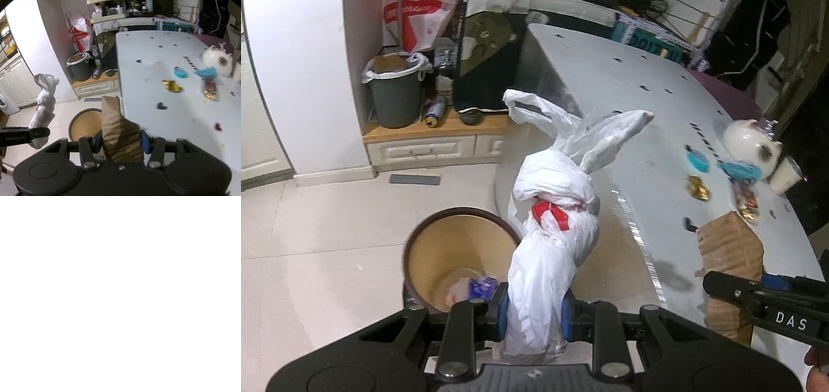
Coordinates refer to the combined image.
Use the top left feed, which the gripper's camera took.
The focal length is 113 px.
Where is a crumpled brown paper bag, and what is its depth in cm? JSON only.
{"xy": [119, 128], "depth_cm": 11.2}
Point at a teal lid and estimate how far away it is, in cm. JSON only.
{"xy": [180, 73], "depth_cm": 37.7}
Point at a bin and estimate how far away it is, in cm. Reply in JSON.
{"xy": [84, 125], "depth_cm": 68.5}
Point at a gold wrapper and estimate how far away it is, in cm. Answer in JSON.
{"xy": [171, 86], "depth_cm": 33.9}
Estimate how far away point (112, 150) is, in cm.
11.0
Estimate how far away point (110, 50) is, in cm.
104.6
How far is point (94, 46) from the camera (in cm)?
109.4
